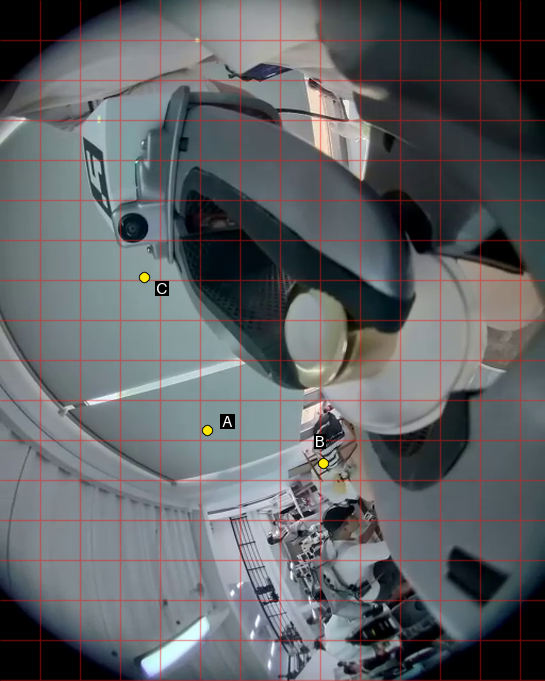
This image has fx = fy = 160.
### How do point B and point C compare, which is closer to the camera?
Point C.

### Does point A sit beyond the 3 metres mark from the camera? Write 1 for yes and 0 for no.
0

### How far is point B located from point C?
1.842 metres.

